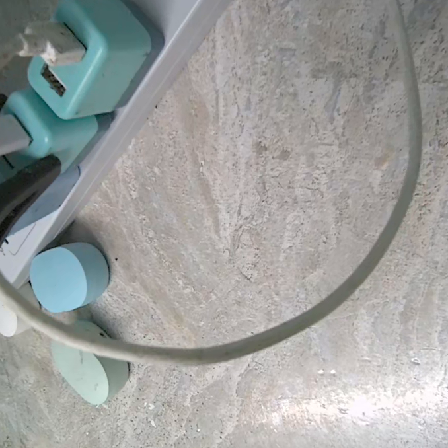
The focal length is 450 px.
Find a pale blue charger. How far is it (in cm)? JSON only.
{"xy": [71, 269], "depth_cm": 28.8}
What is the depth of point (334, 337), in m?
0.232
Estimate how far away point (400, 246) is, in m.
0.205
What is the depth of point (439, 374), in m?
0.209
